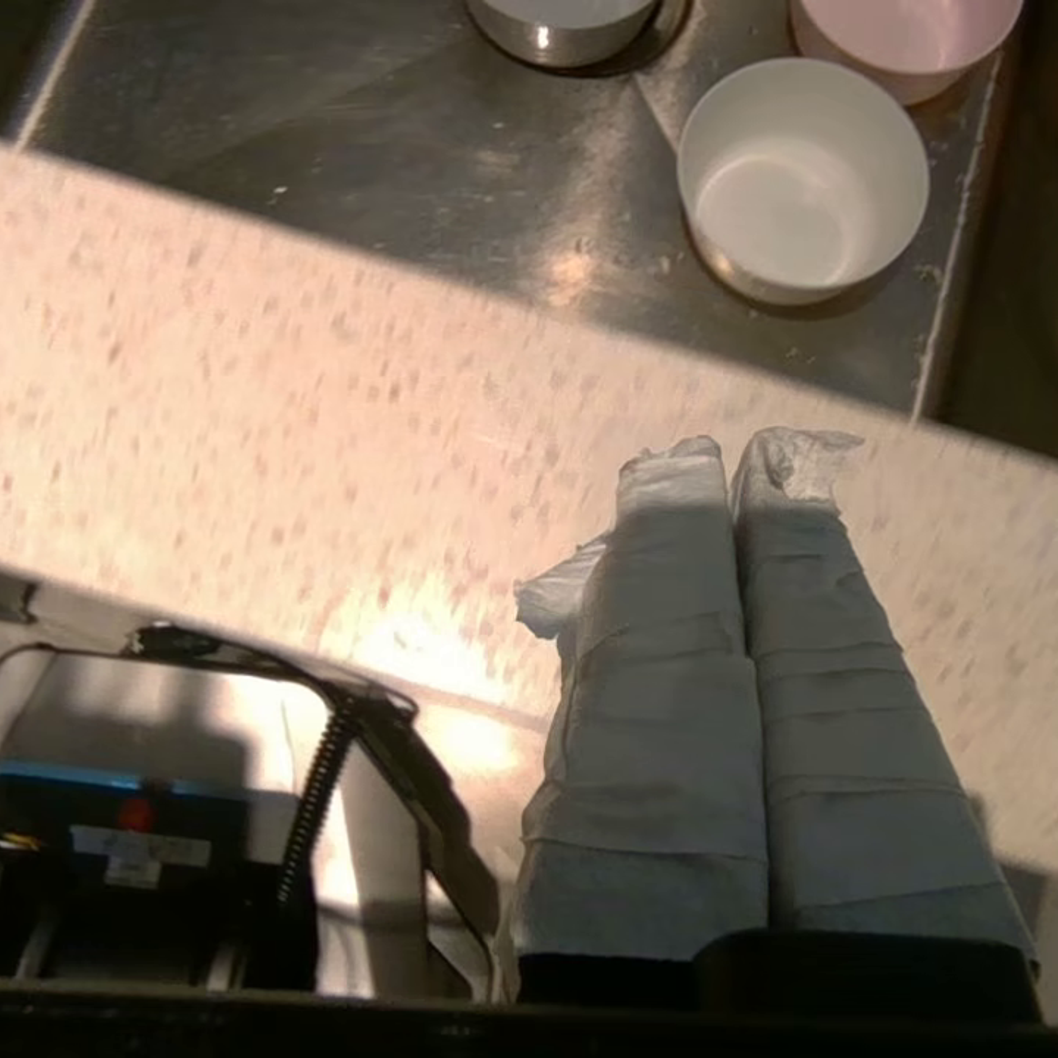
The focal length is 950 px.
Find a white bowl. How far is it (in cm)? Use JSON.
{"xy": [801, 178], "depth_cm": 49.8}
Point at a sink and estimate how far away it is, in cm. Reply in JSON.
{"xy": [394, 162], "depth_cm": 49.4}
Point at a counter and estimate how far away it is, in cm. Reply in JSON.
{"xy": [131, 369], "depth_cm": 22.5}
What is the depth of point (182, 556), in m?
0.22
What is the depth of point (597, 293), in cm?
48.1
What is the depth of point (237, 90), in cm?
50.0
